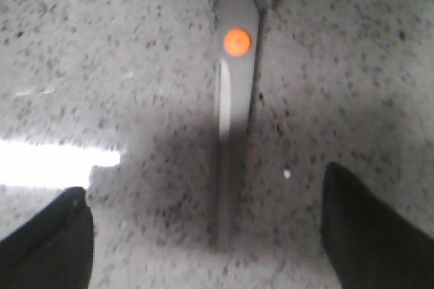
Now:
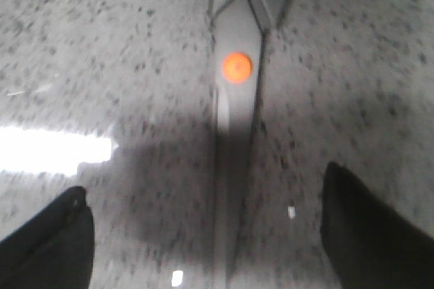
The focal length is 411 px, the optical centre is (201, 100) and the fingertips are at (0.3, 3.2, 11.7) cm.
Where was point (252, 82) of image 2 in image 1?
[251, 55]
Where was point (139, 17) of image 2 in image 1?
out of view
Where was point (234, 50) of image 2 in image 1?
[234, 27]
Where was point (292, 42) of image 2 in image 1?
[286, 21]
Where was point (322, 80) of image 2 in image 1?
[313, 55]
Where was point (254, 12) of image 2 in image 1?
out of view
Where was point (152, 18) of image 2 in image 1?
[161, 0]
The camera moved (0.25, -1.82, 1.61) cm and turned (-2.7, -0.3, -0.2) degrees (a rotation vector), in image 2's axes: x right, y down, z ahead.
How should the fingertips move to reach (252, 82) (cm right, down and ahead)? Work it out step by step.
In image 1: (251, 55)
Lens distortion: small
Corrected for the turn = (251, 55) rotated by (2.7, 0.3, 0.2) degrees = (254, 35)
Shift in y = 35 - 82 = -47 px
Pixels from centre = 35 - 100 = -65 px
Depth = (focal length * move down - pixels from centre * move ahead) / shift = (411 * (-1.82) - (-65) * 1.61) / (-47) = (-748.02 - (-104.65)) / (-47) = -643.37 / (-47) = 13.7 cm
Right of the camera = (x - centre x) * depth / focal length = (252 - 201) * 13.7 / 411 = 1.7 cm
Down from the camera = (y - centre y) * depth / focal length = (82 - 100) * 13.7 / 411 = -0.6 cm
Offset = (right, down, depth) - fingertips = (1.7, -0.6, 13.7) - (0.3, 3.2, 11.7) = (1.4, -3.8, 2.0) cm
Is that point where the fingertips would close? no
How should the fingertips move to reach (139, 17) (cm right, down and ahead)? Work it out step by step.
In image 1: out of view, so can't triangulate
Estimated depth ≈ 14.3 cm
Right of the camera = (x - centre x) * depth / focal length = (139 - 201) * 14.3 / 411 = -2.2 cm
Down from the camera = (y - centre y) * depth / focal length = (17 - 100) * 14.3 / 411 = -2.9 cm
Offset = (right, down, depth) - fingertips = (-2.2, -2.9, 14.3) - (0.3, 3.2, 11.7) = (-2.5, -6.1, 2.6) cm
Is that point where the fingertips would close? no
